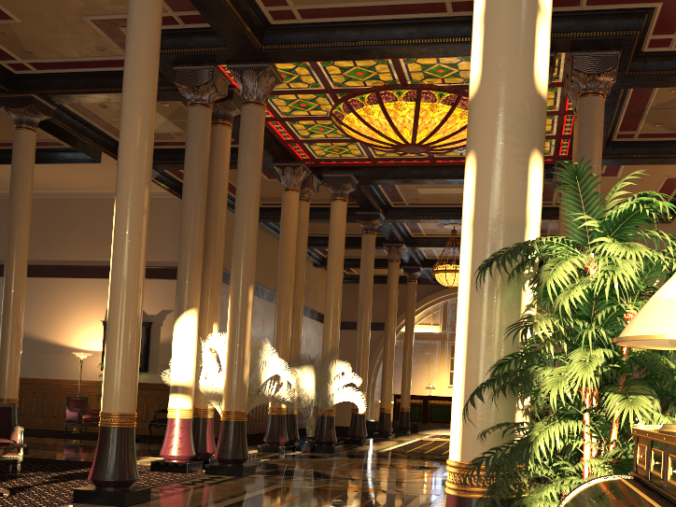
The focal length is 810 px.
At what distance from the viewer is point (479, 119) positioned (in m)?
3.67

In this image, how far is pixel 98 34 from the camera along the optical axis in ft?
40.5

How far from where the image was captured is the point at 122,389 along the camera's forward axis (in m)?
8.21

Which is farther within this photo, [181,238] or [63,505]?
[181,238]

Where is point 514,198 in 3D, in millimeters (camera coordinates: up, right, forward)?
(233, 760, 3537)

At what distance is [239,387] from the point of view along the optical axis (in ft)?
37.7

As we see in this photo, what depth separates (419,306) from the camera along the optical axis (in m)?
32.9

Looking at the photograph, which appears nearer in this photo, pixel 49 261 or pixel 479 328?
pixel 479 328

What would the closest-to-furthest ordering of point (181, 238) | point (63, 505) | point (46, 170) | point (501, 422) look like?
point (501, 422) → point (63, 505) → point (181, 238) → point (46, 170)

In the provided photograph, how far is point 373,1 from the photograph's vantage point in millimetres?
10874

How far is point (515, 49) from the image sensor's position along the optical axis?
365 cm

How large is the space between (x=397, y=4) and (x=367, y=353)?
36.4 ft

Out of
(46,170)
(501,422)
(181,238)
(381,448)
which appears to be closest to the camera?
(501,422)

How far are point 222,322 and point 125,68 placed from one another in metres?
12.9

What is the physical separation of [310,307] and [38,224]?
10437 millimetres

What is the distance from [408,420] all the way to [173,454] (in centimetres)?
1735

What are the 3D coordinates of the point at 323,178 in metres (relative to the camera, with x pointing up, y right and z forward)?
(1.54, -0.31, 17.62)

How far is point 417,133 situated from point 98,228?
10959 millimetres

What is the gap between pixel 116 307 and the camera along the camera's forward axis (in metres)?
8.35

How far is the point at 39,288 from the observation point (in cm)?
2197

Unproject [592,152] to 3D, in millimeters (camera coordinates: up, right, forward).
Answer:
(1321, 3364, 10958)

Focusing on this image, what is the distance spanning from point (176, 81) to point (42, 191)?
11446mm

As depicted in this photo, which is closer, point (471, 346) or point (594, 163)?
point (471, 346)
